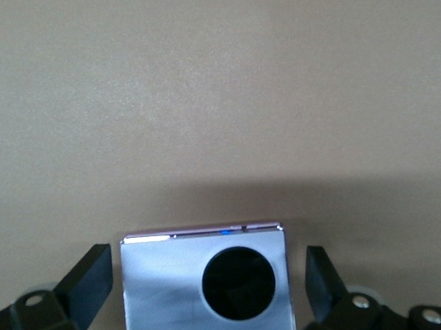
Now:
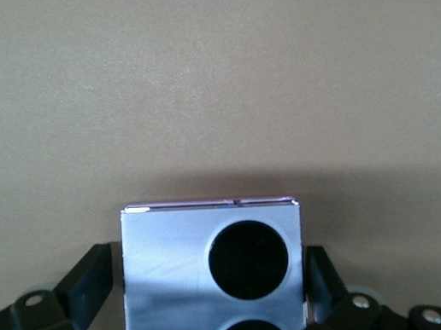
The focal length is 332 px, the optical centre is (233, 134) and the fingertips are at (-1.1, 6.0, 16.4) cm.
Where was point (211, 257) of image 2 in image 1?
[204, 281]
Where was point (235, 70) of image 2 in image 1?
[231, 84]
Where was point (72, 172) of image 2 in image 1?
[72, 181]
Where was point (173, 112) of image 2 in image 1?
[171, 124]
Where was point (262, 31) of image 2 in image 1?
[257, 45]
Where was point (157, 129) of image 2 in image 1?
[155, 140]
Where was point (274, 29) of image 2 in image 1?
[269, 43]
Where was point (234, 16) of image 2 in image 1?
[230, 30]
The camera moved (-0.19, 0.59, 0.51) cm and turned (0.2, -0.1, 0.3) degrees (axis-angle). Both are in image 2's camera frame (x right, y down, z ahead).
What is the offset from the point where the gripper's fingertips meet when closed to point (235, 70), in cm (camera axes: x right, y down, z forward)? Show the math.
Match in image 1: (231, 84)
Lens distortion: small
With the camera's turn undone = (231, 84) rotated by (-0.2, 0.1, -0.3) degrees = (231, 85)
Shift in y = 85 - 70 = 15 px
Pixels from centre = 85 - 134 = -49 px
Depth = (focal length · move down - pixels from centre · move ahead) / shift = (332 · 0.59 - (-49) · 0.51) / 15 = (195.88 - (-24.99)) / 15 = 220.87 / 15 = 14.7 cm
Right of the camera = (x - centre x) · depth / focal length = (235 - 233) · 14.7 / 332 = 0.1 cm
Down from the camera = (y - centre y) · depth / focal length = (70 - 134) · 14.7 / 332 = -2.8 cm
From the fingertips = (right, down, depth) - fingertips = (0.1, -2.8, 14.7) - (-1.1, 6.0, 16.4) = (1.2, -8.8, -1.7) cm
Is that point where the fingertips would close? no
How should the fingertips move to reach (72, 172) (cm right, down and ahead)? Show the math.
Match in image 1: (72, 181)
Lens distortion: small
With the camera's turn undone = (72, 181) rotated by (-0.2, 0.1, -0.3) degrees = (73, 183)
Shift in y = 183 - 172 = 11 px
Pixels from centre = 183 - 134 = 49 px
Depth = (focal length · move down - pixels from centre · move ahead) / shift = (332 · 0.59 - 49 · 0.51) / 11 = (195.88 - 24.99) / 11 = 170.89 / 11 = 15.5 cm
Right of the camera = (x - centre x) · depth / focal length = (72 - 233) · 15.5 / 332 = -7.5 cm
Down from the camera = (y - centre y) · depth / focal length = (172 - 134) · 15.5 / 332 = 1.8 cm
From the fingertips = (right, down, depth) - fingertips = (-7.5, 1.8, 15.5) - (-1.1, 6.0, 16.4) = (-6.4, -4.2, -0.9) cm
Is that point where the fingertips would close? no
